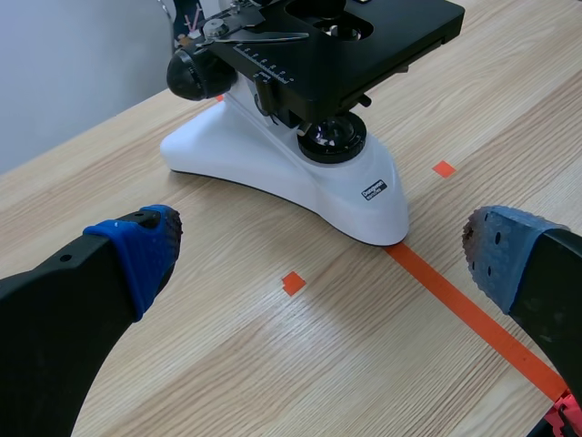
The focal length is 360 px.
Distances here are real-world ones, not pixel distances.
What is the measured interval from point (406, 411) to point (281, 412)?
0.318ft

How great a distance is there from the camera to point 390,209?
1.059 ft

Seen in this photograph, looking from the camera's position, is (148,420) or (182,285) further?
(182,285)

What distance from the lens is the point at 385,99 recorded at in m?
0.476

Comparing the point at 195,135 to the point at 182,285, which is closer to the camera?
the point at 182,285

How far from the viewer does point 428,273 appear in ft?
1.087

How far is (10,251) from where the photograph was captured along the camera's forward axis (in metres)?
0.405

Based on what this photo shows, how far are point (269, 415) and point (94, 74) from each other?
1.335 m

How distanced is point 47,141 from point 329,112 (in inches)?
51.09

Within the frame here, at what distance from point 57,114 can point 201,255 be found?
1127 mm

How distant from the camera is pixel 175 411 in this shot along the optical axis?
290 millimetres

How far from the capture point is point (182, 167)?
1.365ft

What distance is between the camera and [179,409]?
11.43 inches

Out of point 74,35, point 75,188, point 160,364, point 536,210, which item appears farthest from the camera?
point 74,35

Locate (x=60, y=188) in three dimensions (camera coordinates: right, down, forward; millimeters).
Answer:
(-300, -47, 454)

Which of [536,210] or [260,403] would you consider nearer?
[260,403]

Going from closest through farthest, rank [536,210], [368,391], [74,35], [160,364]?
[368,391]
[160,364]
[536,210]
[74,35]

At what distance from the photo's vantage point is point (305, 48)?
231 mm

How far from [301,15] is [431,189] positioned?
221mm

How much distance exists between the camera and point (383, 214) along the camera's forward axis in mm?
321

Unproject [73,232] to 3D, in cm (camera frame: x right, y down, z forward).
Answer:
(-25.5, 0.9, 41.0)

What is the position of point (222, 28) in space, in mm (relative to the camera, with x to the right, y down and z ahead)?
(-51, -140, 254)

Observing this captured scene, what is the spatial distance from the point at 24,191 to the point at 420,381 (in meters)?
0.511
